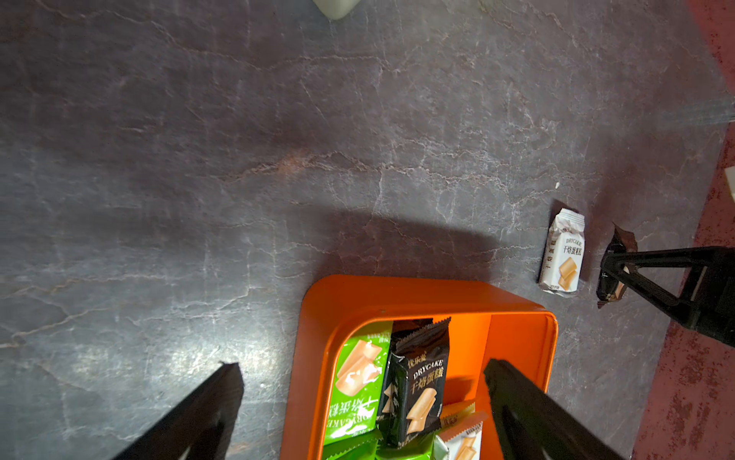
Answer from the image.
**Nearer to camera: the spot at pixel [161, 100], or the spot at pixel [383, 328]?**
The spot at pixel [161, 100]

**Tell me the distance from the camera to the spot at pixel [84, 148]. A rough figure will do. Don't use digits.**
Twelve centimetres

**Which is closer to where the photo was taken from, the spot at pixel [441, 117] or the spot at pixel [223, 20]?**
The spot at pixel [223, 20]

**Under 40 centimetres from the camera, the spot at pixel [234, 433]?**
Yes

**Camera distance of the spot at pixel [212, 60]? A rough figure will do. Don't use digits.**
Thirteen centimetres

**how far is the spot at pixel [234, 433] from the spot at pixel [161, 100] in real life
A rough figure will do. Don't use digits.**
Eighteen centimetres

